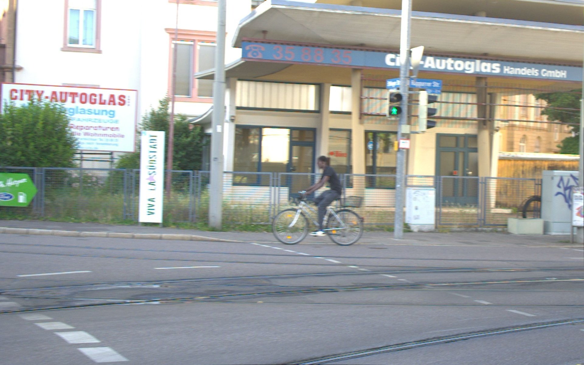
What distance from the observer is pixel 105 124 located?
34052 millimetres

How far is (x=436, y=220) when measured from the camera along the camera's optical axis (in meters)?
24.2

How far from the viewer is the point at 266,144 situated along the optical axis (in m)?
35.4

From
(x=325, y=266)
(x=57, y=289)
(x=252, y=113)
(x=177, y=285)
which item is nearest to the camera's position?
(x=57, y=289)

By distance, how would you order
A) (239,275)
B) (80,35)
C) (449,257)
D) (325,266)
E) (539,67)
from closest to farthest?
(239,275) < (325,266) < (449,257) < (539,67) < (80,35)

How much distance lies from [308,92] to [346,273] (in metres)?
21.3

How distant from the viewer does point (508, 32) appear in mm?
24415

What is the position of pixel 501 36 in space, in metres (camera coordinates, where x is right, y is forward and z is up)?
(4.98, 24.56, 3.34)

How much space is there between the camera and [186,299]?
37.7 feet

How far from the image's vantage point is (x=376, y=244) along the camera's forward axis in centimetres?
2092

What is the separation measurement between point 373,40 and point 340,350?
16.3 m

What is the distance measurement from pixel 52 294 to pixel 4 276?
5.39 feet

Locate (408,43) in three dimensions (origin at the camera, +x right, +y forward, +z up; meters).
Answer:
(2.78, 24.53, 3.15)

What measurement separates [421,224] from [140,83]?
2049 cm

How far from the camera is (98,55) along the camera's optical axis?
41215 mm

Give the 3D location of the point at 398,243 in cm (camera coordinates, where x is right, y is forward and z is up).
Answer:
(220, 2117, -131)

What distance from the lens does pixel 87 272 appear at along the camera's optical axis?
13656 mm

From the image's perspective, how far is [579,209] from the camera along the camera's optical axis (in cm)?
2490

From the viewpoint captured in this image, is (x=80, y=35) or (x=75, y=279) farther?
(x=80, y=35)

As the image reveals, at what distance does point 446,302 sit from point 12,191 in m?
14.7

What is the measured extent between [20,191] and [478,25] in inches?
440

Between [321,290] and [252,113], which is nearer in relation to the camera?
[321,290]

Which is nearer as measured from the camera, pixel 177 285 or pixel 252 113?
pixel 177 285
